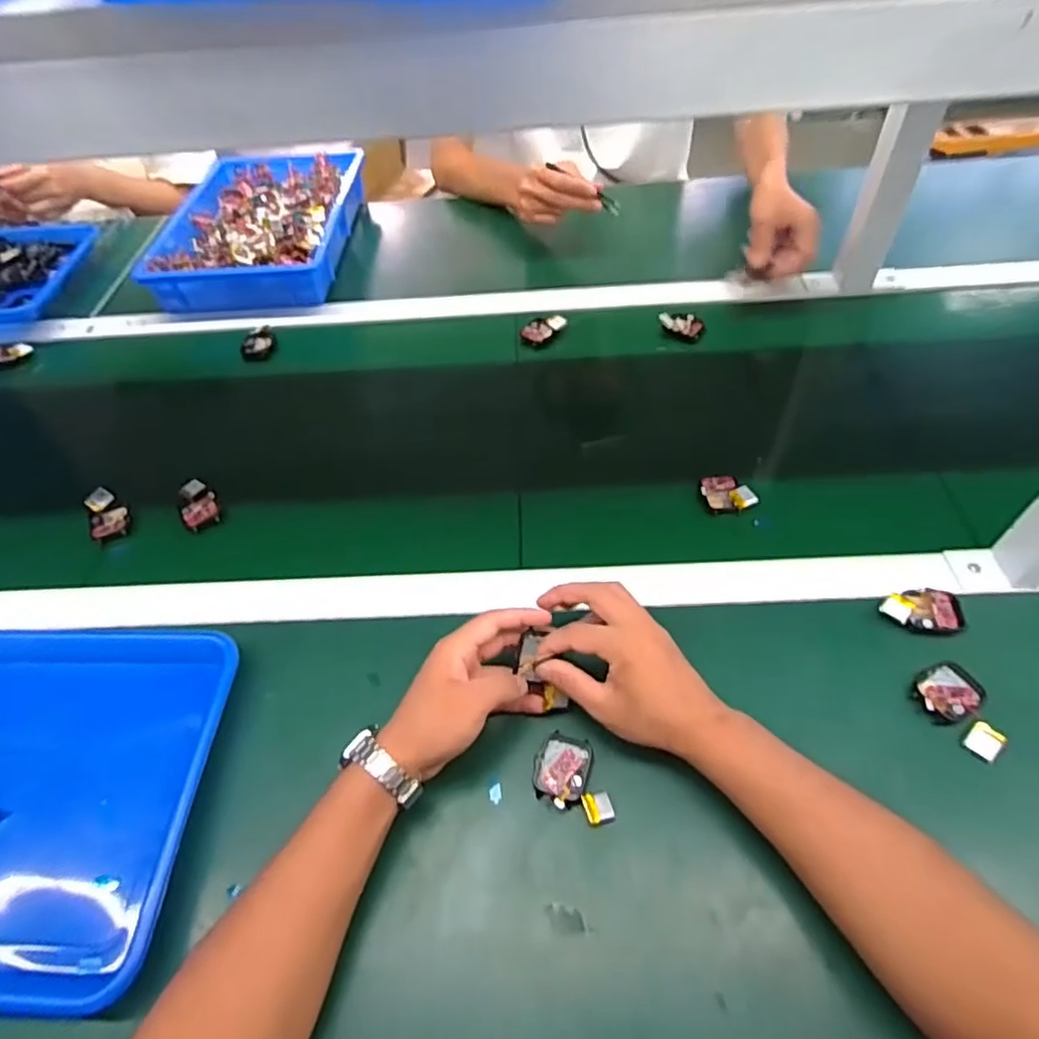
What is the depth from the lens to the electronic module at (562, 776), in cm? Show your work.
Edge pixels: (581, 740), (558, 808)
True size across the view ≈ 5.3 cm
Size in the image = sqrt((581 - 558)^2 + (808 - 740)^2) = 72 px
Focal length ≈ 640 px
Distance = focal length * true size / size in the image = 640 * 5.3 / 72 = 47.1 cm
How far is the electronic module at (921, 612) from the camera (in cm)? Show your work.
Edge pixels: (877, 610), (963, 613)
True size across the view ≈ 7.0 cm
Size in the image = sqrt((963 - 877)^2 + (613 - 610)^2) = 86 px
Distance = focal length * true size / size in the image = 640 * 7.0 / 86 = 52.1 cm
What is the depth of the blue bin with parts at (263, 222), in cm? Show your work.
Edge pixels: (135, 280), (362, 156)
True size across the view ≈ 36.8 cm
Size in the image = sqrt((362 - 135)^2 + (280 - 156)^2) = 259 px
Distance = focal length * true size / size in the image = 640 * 36.8 / 259 = 90.9 cm
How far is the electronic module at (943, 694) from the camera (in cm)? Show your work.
Edge pixels: (924, 669), (972, 717)
True size across the view ≈ 5.2 cm
Size in the image = sqrt((972 - 924)^2 + (717 - 669)^2) = 68 px
Distance = focal length * true size / size in the image = 640 * 5.2 / 68 = 48.9 cm
